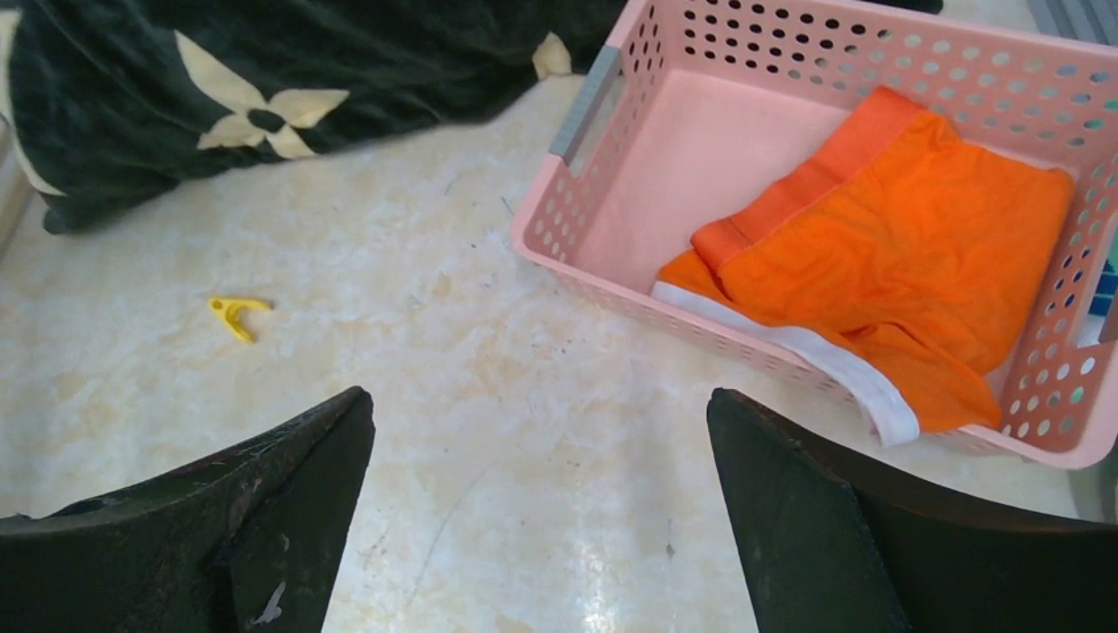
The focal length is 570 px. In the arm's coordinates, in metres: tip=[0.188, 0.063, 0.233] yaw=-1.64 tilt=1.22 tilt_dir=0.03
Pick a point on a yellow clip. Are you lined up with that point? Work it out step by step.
Yellow clip: at (227, 306)
Going straight down, the gripper lands at: (639, 471)
Offset right in the image ≈ -0.321 m
Offset up in the image ≈ 0.130 m
Image right, in the arm's axes = (cos(yaw), sin(yaw)) = (cos(-1.64), sin(-1.64)) = (-0.069, -0.998)
Image up, in the arm's axes = (-sin(yaw), cos(yaw)) = (0.998, -0.069)
Move = offset right × image right + offset up × image up = -0.321 × (-0.069, -0.998) + 0.130 × (0.998, -0.069) = (0.152, 0.311) m
New position = tip + move = (0.188, 0.063) + (0.152, 0.311) = (0.340, 0.374) m
Distance to move = √(0.152² + 0.311²) = 0.346 m
Lined up (within 0.02 m)? 0.346 ≥ 0.02, so no
